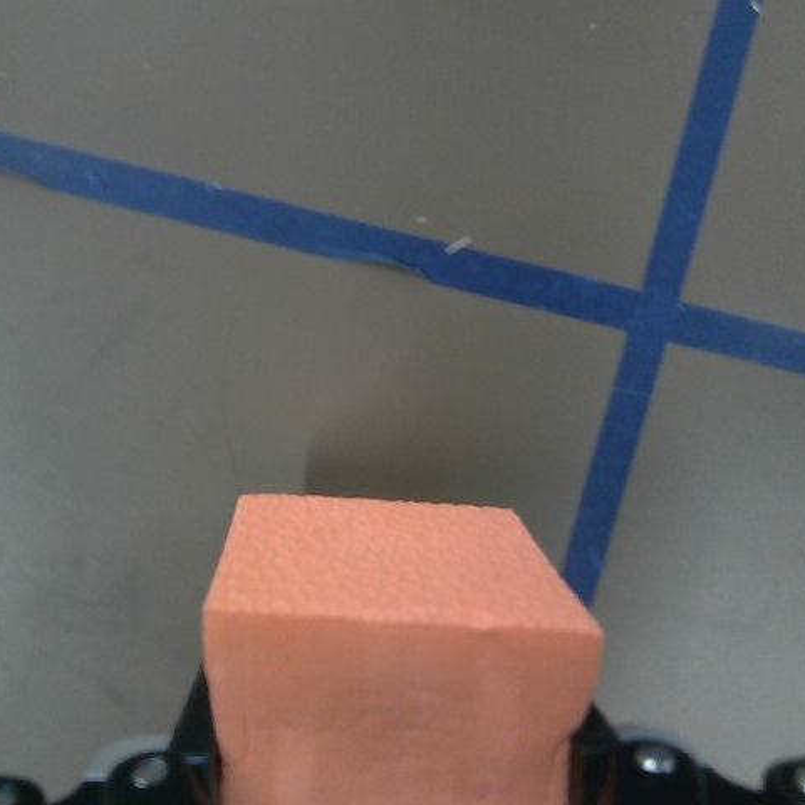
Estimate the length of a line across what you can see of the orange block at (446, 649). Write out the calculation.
Real size: about 5.9 cm
Edge pixels: (205, 649), (601, 649)
Size in pixels = 601 - 205 = 396 px
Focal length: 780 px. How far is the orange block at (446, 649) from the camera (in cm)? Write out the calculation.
Depth = focal length * real size / size in pixels = 780 * 5.9 / 396 = 11.6 cm
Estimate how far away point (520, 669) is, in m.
0.12
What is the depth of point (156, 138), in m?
0.18
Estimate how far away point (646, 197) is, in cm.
18.1
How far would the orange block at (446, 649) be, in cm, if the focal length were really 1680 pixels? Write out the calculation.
Depth = focal length * real size / size in pixels = 1680 * 5.9 / 396 = 25.0 cm
